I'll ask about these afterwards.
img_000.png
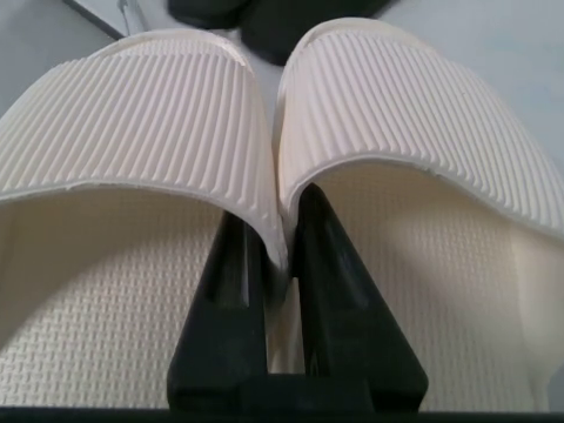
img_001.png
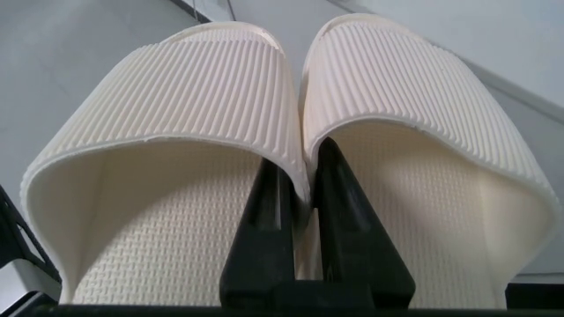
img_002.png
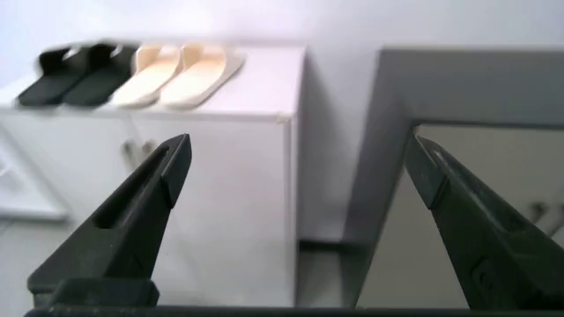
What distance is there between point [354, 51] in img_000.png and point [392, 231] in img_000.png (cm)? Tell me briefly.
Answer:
I'd say 6.8cm.
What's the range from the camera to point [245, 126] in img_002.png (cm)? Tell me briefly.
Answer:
49.1cm or so.
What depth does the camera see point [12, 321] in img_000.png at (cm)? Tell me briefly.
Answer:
Point [12, 321] in img_000.png sits about 10.9cm away.
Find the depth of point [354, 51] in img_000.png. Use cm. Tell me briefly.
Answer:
About 14.3cm.
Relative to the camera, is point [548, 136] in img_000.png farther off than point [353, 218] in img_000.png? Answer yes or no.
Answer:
Yes
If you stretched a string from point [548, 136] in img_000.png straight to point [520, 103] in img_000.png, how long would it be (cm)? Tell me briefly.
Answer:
Roughly 3.0cm in a straight line.
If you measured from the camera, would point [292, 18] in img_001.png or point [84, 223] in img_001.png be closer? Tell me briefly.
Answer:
Looks like point [84, 223] in img_001.png.
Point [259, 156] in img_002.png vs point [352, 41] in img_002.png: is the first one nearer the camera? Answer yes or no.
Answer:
Yes
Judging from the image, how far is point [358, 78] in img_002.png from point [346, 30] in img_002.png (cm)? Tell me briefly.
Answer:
Around 13.1cm.
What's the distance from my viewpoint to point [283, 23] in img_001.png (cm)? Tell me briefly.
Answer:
37.4cm from the camera.
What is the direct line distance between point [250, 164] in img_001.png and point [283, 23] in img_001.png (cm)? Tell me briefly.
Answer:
approx 30.5cm
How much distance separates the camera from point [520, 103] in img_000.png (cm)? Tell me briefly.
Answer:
Looks like 27.6cm.
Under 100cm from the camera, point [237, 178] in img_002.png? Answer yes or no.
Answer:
Yes
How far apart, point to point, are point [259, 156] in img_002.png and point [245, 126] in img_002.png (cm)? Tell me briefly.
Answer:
Roughly 7.5cm.
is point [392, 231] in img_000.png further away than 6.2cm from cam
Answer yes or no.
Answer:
Yes
